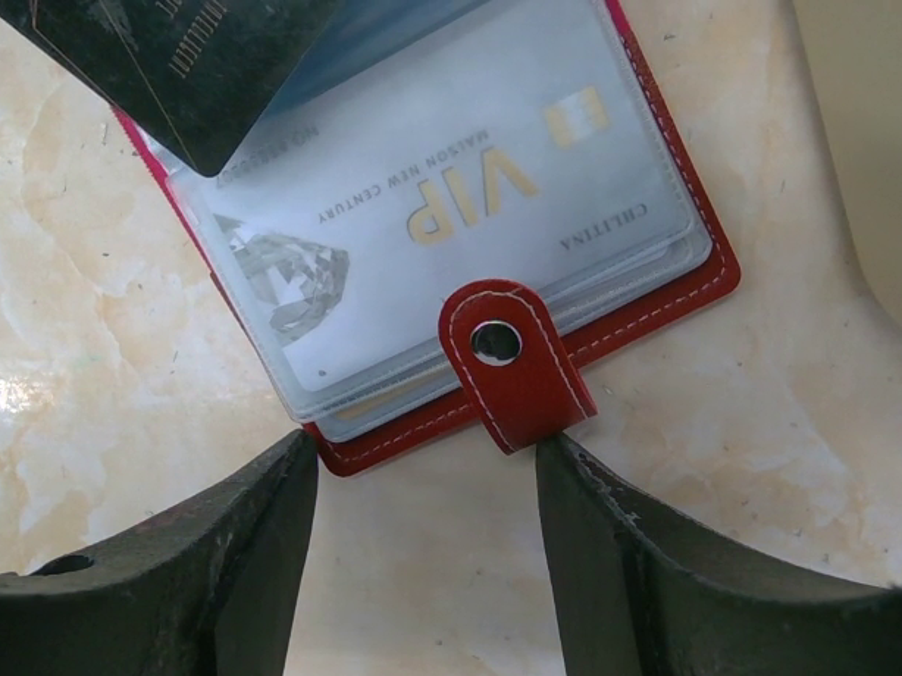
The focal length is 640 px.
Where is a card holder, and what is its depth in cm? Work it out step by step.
Pixel: (664, 271)
Edge pixels: (229, 301), (663, 102)
Apparent span = √((663 - 229)² + (301 - 102)²) = 477 px
True span ≈ 9.9 cm
Depth = focal length × true span / apparent span = 640 × 9.9 / 477 = 13.3 cm
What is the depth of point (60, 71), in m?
0.14
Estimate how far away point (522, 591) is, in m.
0.16
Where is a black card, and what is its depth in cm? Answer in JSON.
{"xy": [188, 62], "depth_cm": 10.6}
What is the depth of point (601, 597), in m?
0.09
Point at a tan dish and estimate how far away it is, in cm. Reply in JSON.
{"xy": [880, 44], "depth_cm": 9.7}
